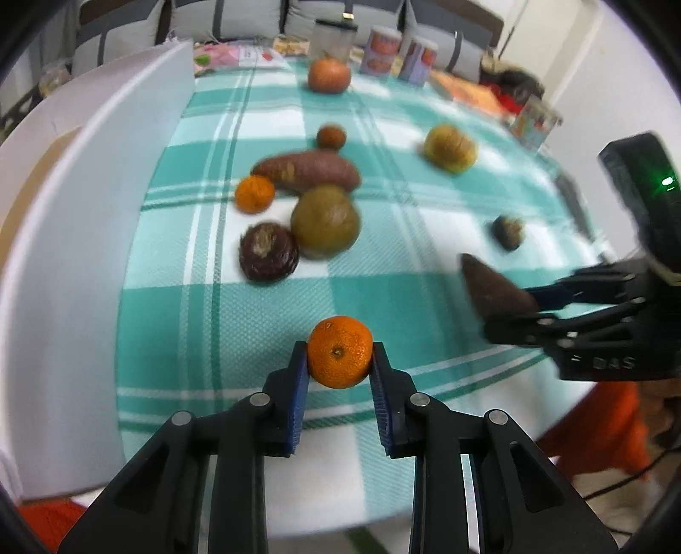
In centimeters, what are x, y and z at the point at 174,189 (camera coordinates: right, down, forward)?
(-14.9, -8.5, 19.6)

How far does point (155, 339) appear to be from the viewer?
139 mm

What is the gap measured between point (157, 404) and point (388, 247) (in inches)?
7.99

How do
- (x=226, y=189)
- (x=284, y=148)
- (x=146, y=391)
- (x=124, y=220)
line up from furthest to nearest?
(x=284, y=148) > (x=226, y=189) > (x=124, y=220) > (x=146, y=391)

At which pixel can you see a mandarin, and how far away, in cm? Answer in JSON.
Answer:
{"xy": [339, 357], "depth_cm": 10.4}

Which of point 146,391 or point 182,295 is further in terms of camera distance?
point 182,295

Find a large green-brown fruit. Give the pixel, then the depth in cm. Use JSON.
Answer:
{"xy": [325, 221], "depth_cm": 16.2}

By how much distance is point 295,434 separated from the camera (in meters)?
0.070

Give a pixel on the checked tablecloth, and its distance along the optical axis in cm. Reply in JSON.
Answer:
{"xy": [238, 298], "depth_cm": 16.5}

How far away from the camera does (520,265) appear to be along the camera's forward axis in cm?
24.0

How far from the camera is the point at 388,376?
0.301ft

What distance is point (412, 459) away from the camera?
0.136 metres

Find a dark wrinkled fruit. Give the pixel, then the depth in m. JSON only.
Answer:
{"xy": [268, 252], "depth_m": 0.160}

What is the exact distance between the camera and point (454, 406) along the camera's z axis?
15.6cm

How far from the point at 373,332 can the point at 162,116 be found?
299mm

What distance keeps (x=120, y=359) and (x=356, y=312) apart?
16.9 cm

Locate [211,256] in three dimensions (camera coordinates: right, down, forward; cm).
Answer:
(-9.1, -1.9, 17.4)

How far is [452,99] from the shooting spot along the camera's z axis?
1.466 ft

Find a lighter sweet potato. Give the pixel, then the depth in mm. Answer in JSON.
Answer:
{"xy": [308, 172], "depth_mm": 193}

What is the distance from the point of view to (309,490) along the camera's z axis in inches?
4.62

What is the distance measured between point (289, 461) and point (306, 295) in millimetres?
107

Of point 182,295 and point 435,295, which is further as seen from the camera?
point 435,295
